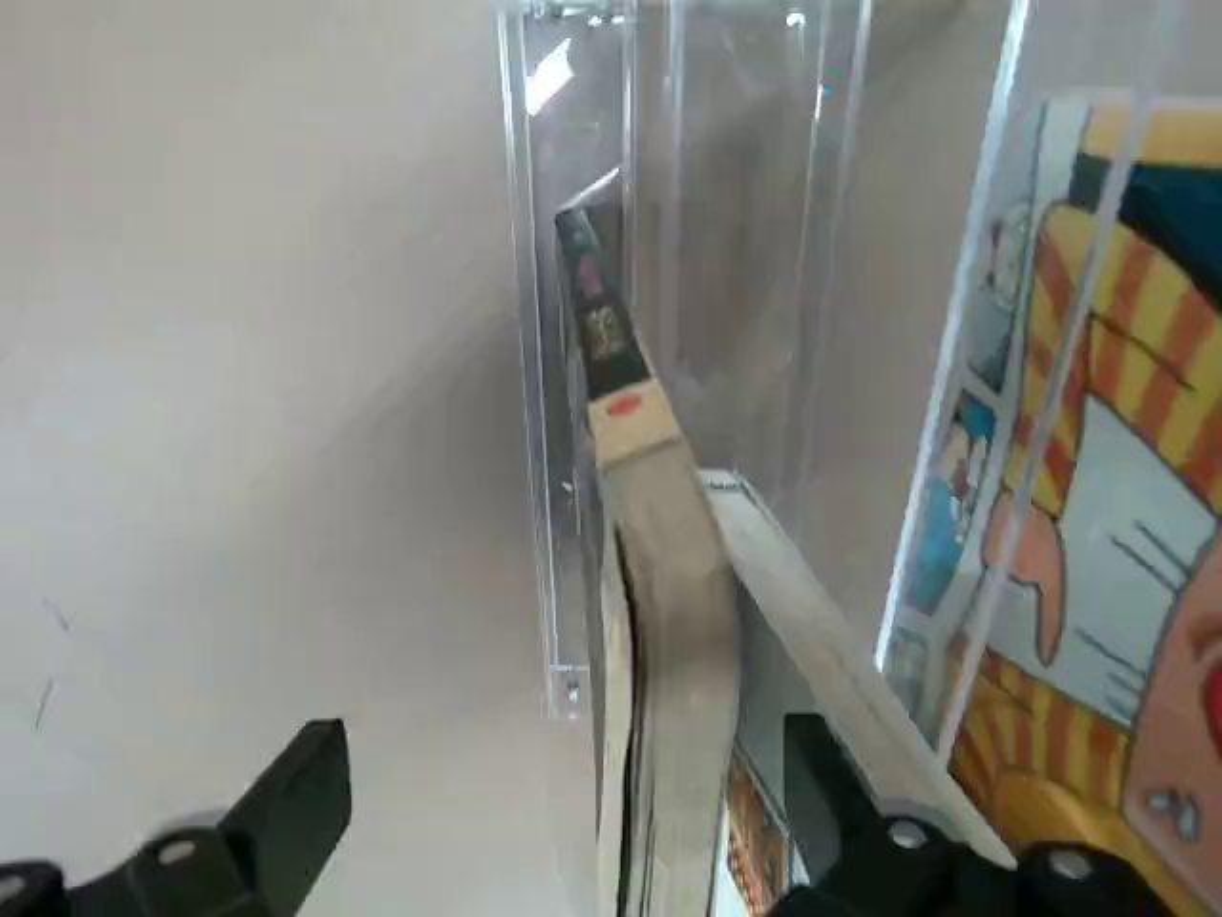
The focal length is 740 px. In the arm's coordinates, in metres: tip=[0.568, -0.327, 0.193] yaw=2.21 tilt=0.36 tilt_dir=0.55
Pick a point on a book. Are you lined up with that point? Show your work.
Book: at (650, 553)
Where the gripper would land: (607, 393)
Error right in the image ≈ 0.015 m
Error up in the image ≈ 0.059 m (measured parallel to the ground, though from here the point appears below the landing spot)
Image right, in the arm's axes = (cos(yaw), sin(yaw)) = (cos(2.21), sin(2.21)) = (-0.597, 0.803)
Image up, in the arm's axes = (-sin(yaw), cos(yaw)) = (-0.803, -0.597)
Move = error right * image right + error up * image up = 0.015 * (-0.597, 0.803) + 0.059 * (-0.803, -0.597) = (-0.056, -0.023) m
Goal = tip + move = (0.568, -0.327) + (-0.056, -0.023) = (0.512, -0.350) m
Distance to move = sqrt((-0.056)^2 + (-0.023)^2) = 0.061 m
Lined up (within 0.02 m)? 0.061 >= 0.02, so no
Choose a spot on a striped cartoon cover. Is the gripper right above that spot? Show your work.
Striped cartoon cover: at (1108, 480)
Where the gripper would land: (607, 393)
Error right in the image ≈ 0.081 m
Error up in the image ≈ 0.068 m (measured parallel to the ground, though from here the point appears below the landing spot)
Image right, in the arm's axes = (cos(yaw), sin(yaw)) = (cos(2.21), sin(2.21)) = (-0.597, 0.803)
Image up, in the arm's axes = (-sin(yaw), cos(yaw)) = (-0.803, -0.597)
Move = error right * image right + error up * image up = 0.081 * (-0.597, 0.803) + 0.068 * (-0.803, -0.597) = (-0.103, 0.024) m
Goal = tip + move = (0.568, -0.327) + (-0.103, 0.024) = (0.465, -0.303) m
Distance to move = sqrt((-0.103)^2 + 0.024^2) = 0.106 m
Lined up (within 0.02 m)? 0.106 >= 0.02, so no
